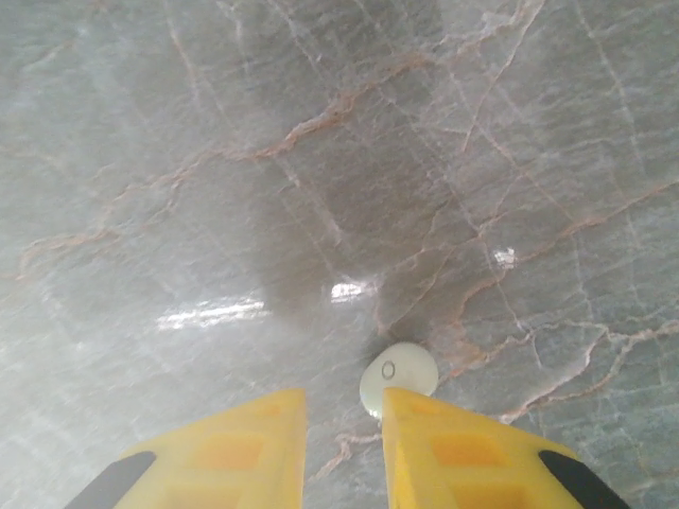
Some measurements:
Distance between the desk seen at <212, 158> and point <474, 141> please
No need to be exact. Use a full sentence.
From the desk seen at <212, 158> to point <474, 141> it is 6 cm.
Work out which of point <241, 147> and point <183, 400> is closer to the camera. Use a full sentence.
Measured from the camera, the closer of point <241, 147> and point <183, 400> is point <241, 147>.
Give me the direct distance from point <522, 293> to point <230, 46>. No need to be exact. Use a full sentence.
Point <230, 46> lies at a distance from point <522, 293> of about 9 cm.
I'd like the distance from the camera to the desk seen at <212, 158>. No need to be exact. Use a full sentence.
The desk seen at <212, 158> is at a depth of 9 cm.
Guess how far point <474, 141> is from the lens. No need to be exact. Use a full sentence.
The camera is separated from point <474, 141> by 9 cm.
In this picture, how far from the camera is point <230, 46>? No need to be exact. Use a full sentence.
The estimated depth of point <230, 46> from the camera is 8 cm.
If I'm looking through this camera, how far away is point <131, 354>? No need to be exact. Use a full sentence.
Along the camera's viewing axis, point <131, 354> is 11 cm out.
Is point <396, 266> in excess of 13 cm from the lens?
no
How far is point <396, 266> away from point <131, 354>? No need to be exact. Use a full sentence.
A straight line from point <396, 266> to point <131, 354> would be 8 cm long.
